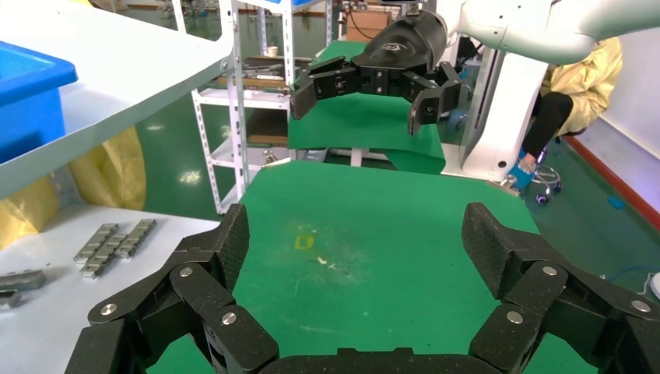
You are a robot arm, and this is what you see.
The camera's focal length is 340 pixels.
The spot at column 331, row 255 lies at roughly 55.4 centimeters from the camera.
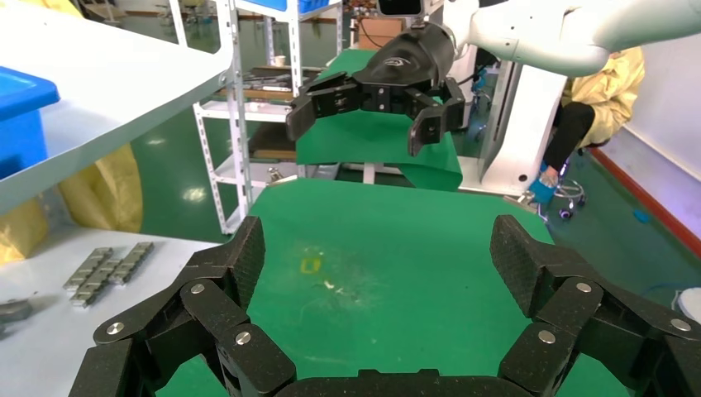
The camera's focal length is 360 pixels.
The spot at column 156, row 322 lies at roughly 9.7 centimeters from the camera.
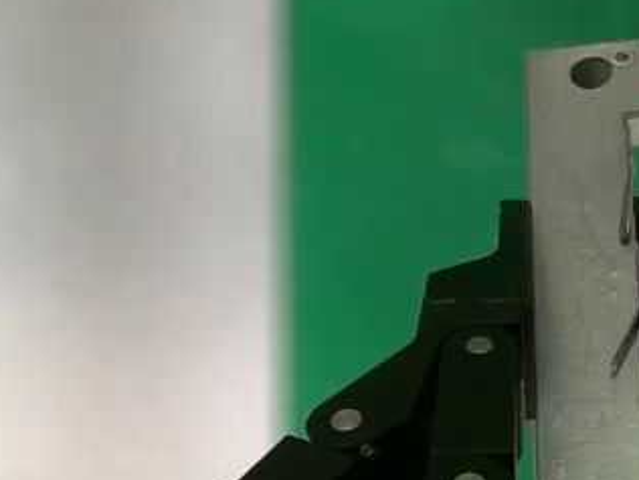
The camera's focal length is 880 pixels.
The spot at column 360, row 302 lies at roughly 27.7 centimeters from the camera.
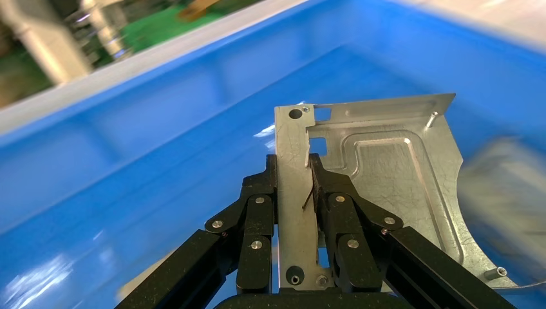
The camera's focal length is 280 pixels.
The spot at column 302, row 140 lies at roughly 17.0 centimeters from the camera.
